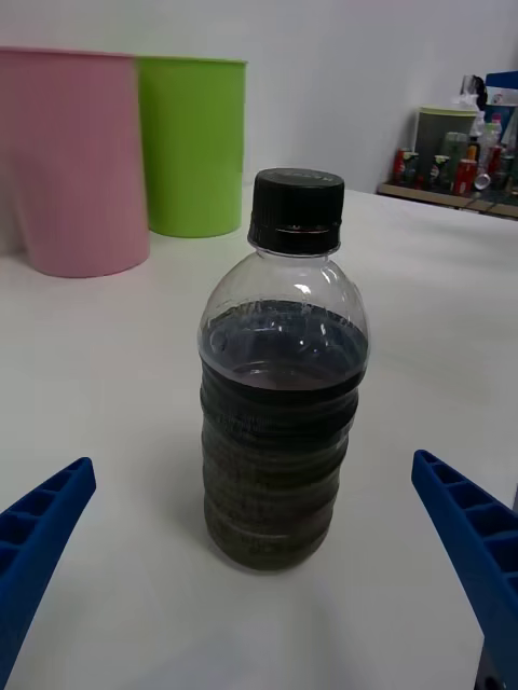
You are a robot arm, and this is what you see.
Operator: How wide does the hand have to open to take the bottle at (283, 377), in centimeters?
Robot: approximately 6 cm
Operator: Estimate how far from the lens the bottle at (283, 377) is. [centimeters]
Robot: approximately 15 cm
